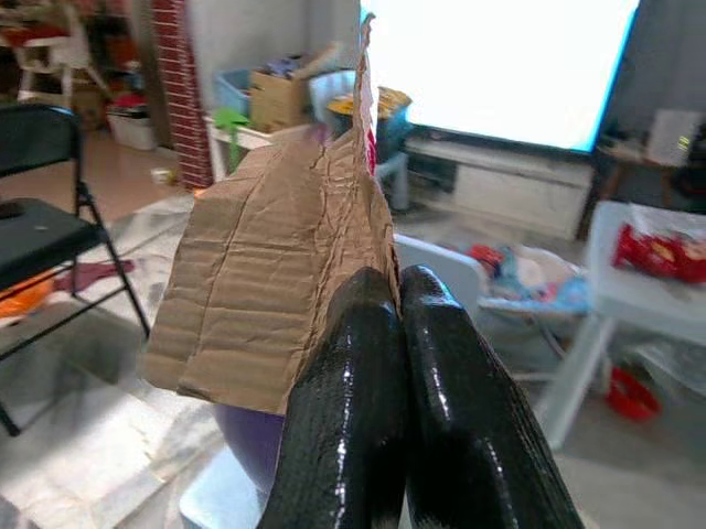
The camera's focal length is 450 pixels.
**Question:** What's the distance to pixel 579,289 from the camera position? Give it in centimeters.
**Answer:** 114.7 cm

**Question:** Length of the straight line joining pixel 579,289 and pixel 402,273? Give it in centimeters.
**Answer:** 118.0 cm

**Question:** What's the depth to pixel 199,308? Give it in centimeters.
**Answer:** 13.1 cm

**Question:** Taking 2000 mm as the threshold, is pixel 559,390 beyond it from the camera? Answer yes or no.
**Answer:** no

